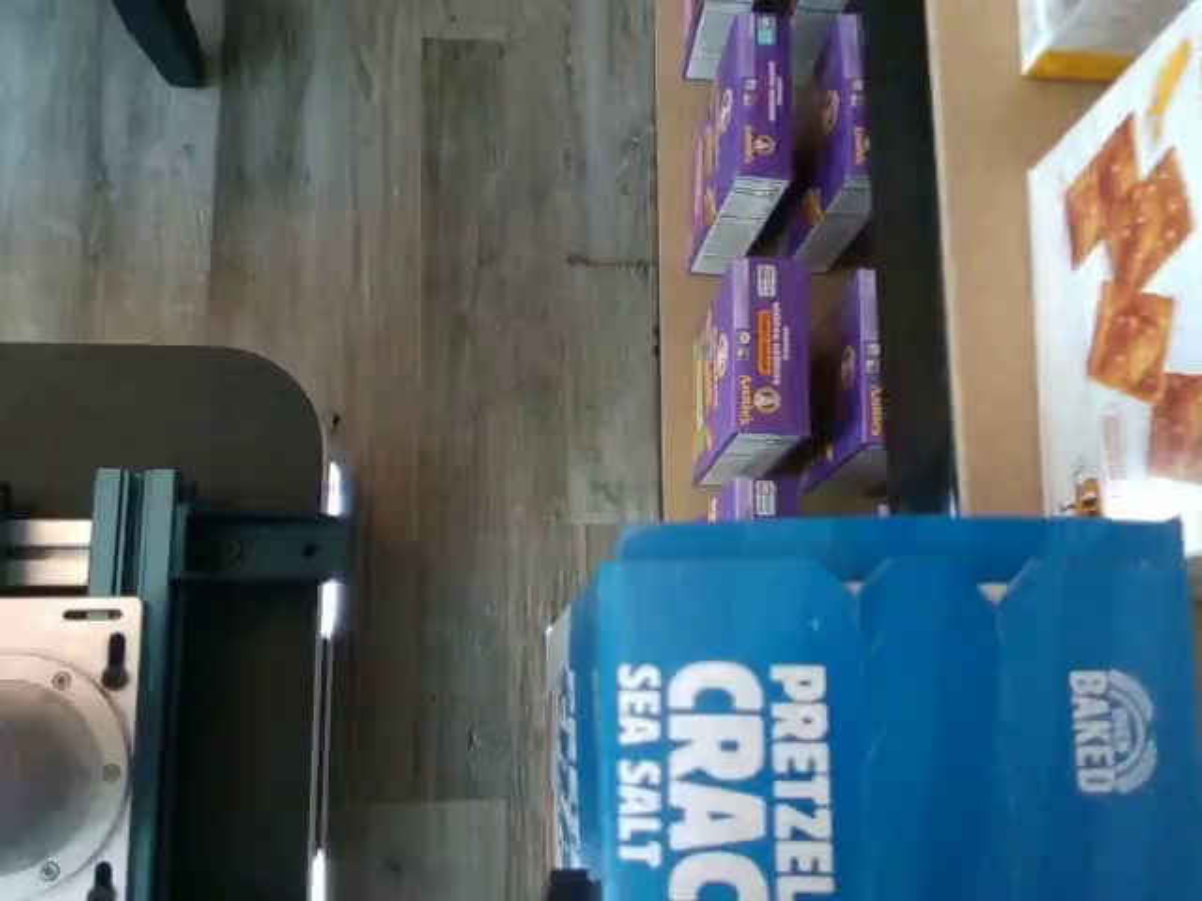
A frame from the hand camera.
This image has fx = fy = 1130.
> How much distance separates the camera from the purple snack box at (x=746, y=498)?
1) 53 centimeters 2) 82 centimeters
2
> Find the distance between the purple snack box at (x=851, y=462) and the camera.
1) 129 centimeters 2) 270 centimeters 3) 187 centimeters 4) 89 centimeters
4
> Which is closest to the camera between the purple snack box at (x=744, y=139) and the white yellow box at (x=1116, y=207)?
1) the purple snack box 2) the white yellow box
2
